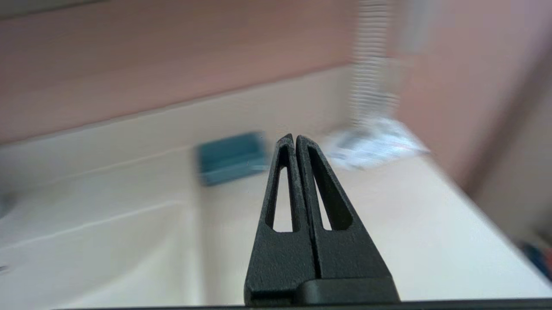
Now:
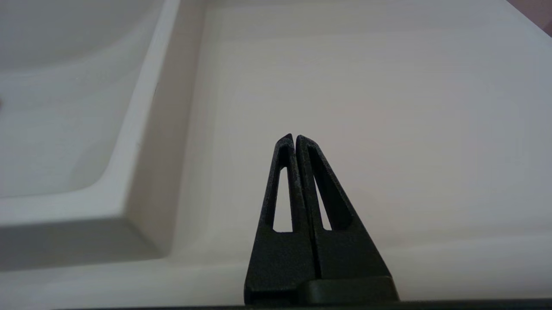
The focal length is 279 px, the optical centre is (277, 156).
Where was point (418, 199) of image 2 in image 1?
out of view
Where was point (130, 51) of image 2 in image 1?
[140, 277]
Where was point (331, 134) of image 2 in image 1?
out of view
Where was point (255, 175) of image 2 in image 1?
out of view
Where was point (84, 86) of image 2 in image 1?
out of view
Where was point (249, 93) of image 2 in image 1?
out of view
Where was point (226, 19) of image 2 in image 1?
[218, 229]
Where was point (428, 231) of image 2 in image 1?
out of view
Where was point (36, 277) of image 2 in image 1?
out of view
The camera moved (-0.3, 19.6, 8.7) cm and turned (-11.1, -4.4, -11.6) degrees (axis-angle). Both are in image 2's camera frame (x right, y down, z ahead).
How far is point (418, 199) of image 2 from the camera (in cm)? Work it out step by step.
In image 1: out of view, so can't triangulate
Depth by eye ≈ 21.0 cm
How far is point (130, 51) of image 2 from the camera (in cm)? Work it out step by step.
In image 1: (140, 277)
Lens distortion: small
With the camera's turn undone = (140, 277) rotated by (11.1, 4.4, 11.6) degrees = (158, 190)
Parallax in y = 190 - 51 = 139 px
Pixels from centre = 190 - 156 = 34 px
Depth = (focal length × move down - pixels from centre × move ahead) / parallax = (279 × 19.6 - 34 × 8.7) / 139 = (5468.4 - 295.8) / 139 = 5172.6 / 139 = 37.2 cm
